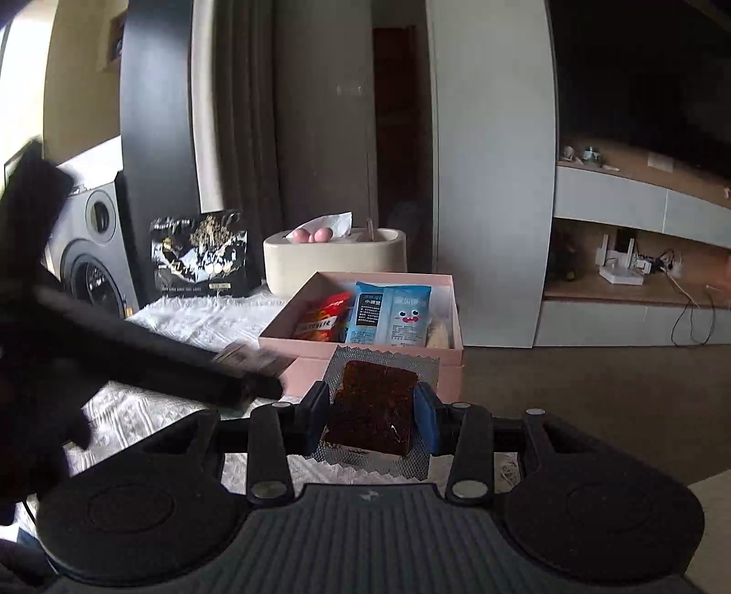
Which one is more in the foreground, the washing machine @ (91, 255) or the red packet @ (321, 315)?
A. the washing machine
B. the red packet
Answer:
B
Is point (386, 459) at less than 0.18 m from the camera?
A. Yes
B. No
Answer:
A
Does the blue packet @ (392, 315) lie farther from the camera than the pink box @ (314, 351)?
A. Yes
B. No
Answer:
A
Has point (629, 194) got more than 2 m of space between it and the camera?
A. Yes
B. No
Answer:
B
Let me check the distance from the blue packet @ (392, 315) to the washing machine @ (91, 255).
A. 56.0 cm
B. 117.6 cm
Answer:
B
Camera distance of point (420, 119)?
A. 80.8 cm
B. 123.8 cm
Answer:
B
